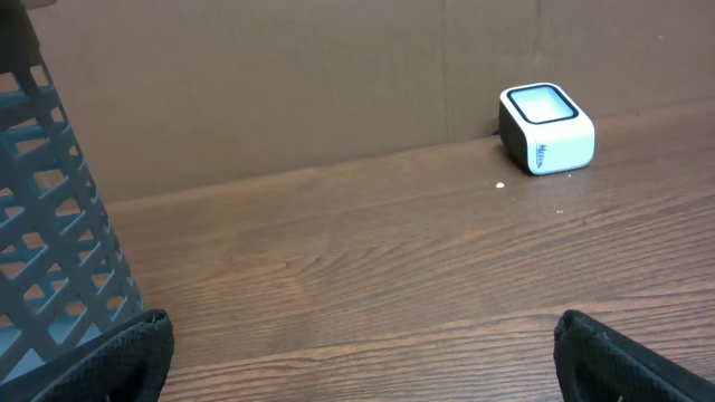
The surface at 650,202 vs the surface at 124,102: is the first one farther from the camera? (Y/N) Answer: N
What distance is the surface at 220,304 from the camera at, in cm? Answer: About 36.4 cm
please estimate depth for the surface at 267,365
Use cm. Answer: About 29.4 cm
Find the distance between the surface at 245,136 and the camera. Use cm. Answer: About 60.0 cm
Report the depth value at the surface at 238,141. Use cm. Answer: About 60.3 cm
